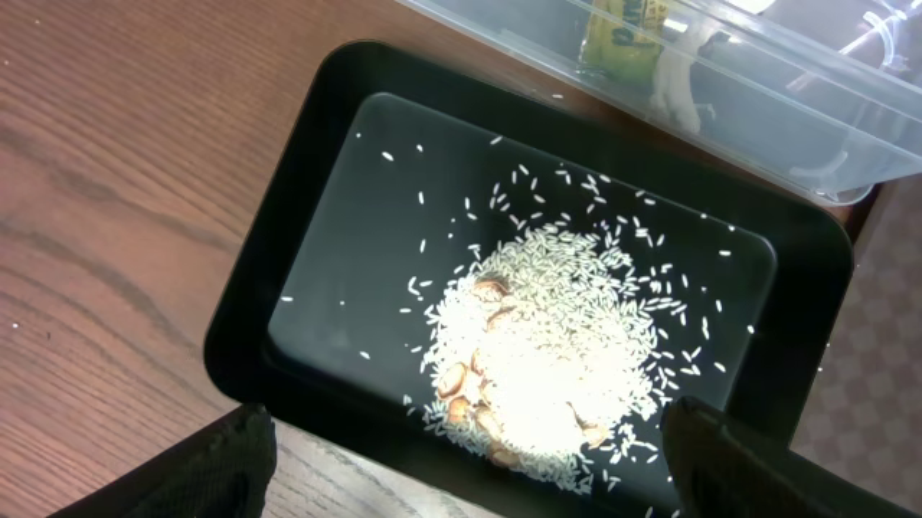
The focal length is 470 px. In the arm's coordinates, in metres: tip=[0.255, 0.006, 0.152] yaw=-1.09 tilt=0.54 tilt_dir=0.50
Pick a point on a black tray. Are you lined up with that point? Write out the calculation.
Black tray: at (283, 346)
Spot straight below the gripper: (465, 346)
Gap right in the picture ≈ -0.102 m
Gap up in the picture ≈ -0.002 m
Picture right, in the arm's axes = (cos(yaw), sin(yaw)) = (cos(-1.09), sin(-1.09)) = (0.462, -0.887)
Picture up, in the arm's axes = (-sin(yaw), cos(yaw)) = (0.887, 0.462)
Move = gap right × picture right + gap up × picture up = -0.102 × (0.462, -0.887) + (-0.002) × (0.887, 0.462) = (-0.049, 0.090) m
Target = tip + move = (0.255, 0.006) + (-0.049, 0.090) = (0.206, 0.096) m
Distance to move = √((-0.049)² + 0.090²) = 0.102 m
Lined up (within 0.02 m)? 0.102 ≥ 0.02, so no
